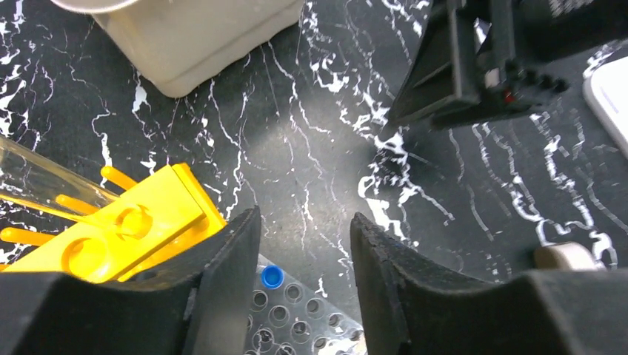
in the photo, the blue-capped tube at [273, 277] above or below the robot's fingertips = below
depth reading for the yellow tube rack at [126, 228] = 18.0 cm
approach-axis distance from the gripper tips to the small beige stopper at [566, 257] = 3.4 cm
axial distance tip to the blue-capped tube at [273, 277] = 2.2 cm
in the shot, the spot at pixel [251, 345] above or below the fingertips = below
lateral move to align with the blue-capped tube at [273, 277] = left by 2.5 cm
